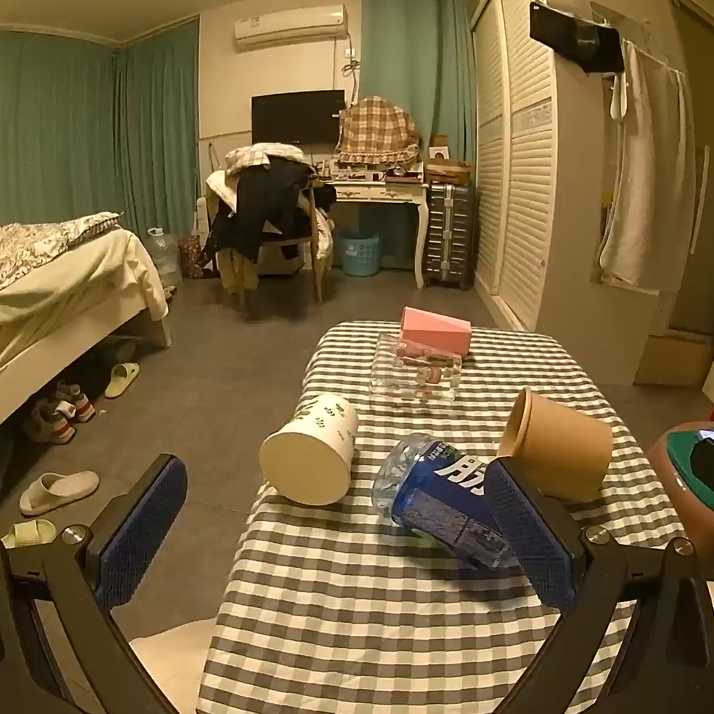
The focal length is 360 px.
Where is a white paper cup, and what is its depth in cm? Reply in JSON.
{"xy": [307, 458], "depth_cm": 25.5}
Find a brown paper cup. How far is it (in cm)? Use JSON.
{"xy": [561, 447], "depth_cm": 22.8}
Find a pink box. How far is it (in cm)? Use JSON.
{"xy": [428, 328], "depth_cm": 46.0}
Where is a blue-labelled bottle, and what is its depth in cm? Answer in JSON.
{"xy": [428, 487], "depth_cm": 21.3}
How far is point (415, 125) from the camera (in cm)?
219.3
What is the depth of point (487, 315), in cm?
194.1
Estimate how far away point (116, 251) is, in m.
1.147
